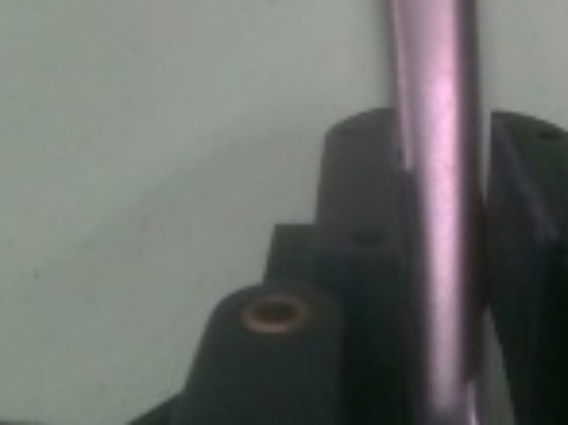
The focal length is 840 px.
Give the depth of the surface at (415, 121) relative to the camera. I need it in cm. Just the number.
9.7

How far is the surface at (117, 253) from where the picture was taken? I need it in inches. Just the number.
4.4

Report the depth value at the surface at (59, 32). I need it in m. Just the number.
0.119

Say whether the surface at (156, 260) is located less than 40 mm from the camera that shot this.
no

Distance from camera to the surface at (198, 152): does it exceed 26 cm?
no

